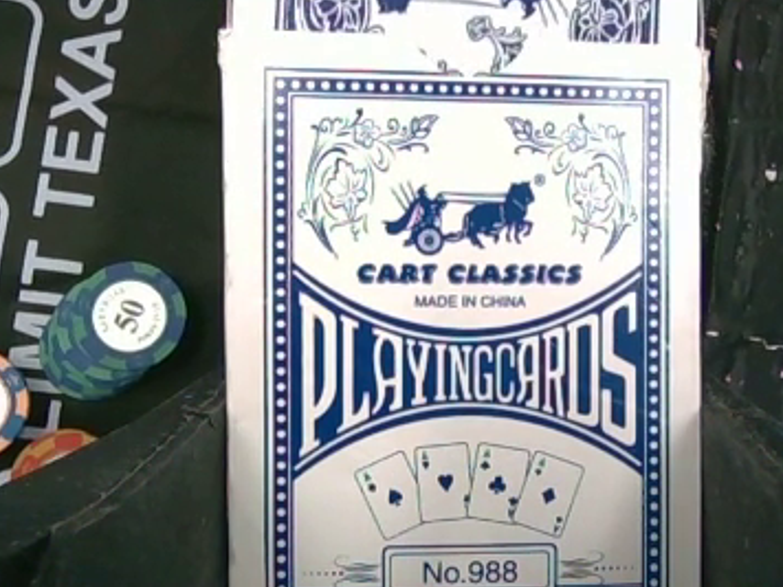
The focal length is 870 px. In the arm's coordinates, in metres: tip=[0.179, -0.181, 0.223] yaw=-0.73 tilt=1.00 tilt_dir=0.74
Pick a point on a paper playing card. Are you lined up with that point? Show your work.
Paper playing card: pixel (443, 464)
Spot straight below the gripper: (467, 378)
Gap right in the picture: about -0.008 m
Gap up in the picture: about -0.012 m
Picture right, in the arm's axes = (cos(yaw), sin(yaw)) = (cos(-0.73), sin(-0.73)) = (0.745, -0.667)
Picture up, in the arm's axes = (-sin(yaw), cos(yaw)) = (0.667, 0.745)
Move = gap right * picture right + gap up * picture up = -0.008 * (0.745, -0.667) + (-0.012) * (0.667, 0.745) = (-0.014, -0.004) m
New position = tip + move = (0.179, -0.181) + (-0.014, -0.004) = (0.165, -0.185) m
Distance to move = sqrt((-0.014)^2 + (-0.004)^2) = 0.015 m
Lined up (within 0.02 m)? 0.015 < 0.02, so yes
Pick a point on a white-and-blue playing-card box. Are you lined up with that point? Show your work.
White-and-blue playing-card box: pixel (462, 256)
Spot straight below the gripper: (467, 378)
Gap right in the picture: about -0.006 m
Gap up in the picture: about 0.016 m
Picture right, in the arm's axes = (cos(yaw), sin(yaw)) = (cos(-0.73), sin(-0.73)) = (0.745, -0.667)
Picture up, in the arm's axes = (-sin(yaw), cos(yaw)) = (0.667, 0.745)
Move = gap right * picture right + gap up * picture up = -0.006 * (0.745, -0.667) + 0.016 * (0.667, 0.745) = (0.006, 0.016) m
New position = tip + move = (0.179, -0.181) + (0.006, 0.016) = (0.185, -0.165) m
Distance to move = sqrt(0.006^2 + 0.016^2) = 0.017 m
Lined up (within 0.02 m)? 0.017 < 0.02, so yes
